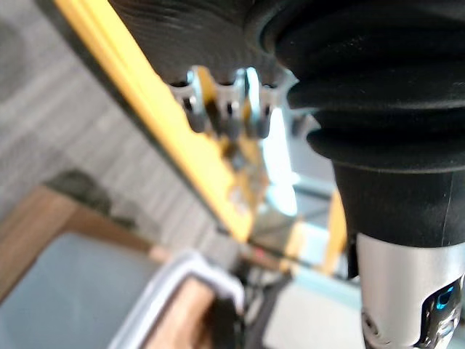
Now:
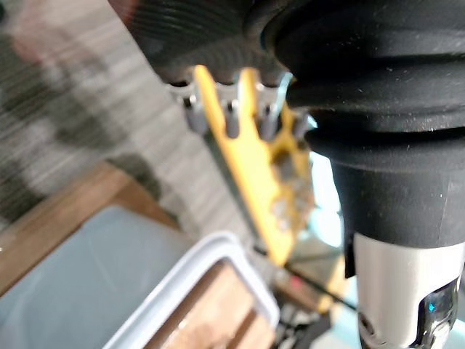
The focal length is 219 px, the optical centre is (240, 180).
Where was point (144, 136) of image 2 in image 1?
[82, 149]
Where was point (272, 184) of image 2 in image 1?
[227, 175]
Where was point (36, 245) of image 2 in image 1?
out of view
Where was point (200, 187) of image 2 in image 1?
[154, 187]
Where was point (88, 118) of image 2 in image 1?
[12, 143]
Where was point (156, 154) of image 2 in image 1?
[99, 165]
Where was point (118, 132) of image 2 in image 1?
[50, 151]
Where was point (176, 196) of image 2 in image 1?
[129, 200]
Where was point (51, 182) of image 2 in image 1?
out of view
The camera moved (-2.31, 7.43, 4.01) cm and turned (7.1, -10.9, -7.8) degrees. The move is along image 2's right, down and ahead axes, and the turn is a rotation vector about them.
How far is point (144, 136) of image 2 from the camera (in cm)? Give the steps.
In image 1: (82, 149)
Lens distortion: small
Without the rotation = (82, 149) rotated by (-7.1, 10.9, 7.8) degrees = (143, 162)
Parallax in y = 162 - 136 = 26 px
Pixels from centre = 162 - 180 = -18 px
Depth = (focal length · move down - pixels from centre · move ahead) / parallax = (219 · 7.43 - (-18) · 4.01) / 26 = (1627.17 - (-72.18)) / 26 = 1699.35 / 26 = 65.4 cm
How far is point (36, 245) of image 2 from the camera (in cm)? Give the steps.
In image 1: out of view, so can't triangulate
Estimated depth ≈ 41.9 cm
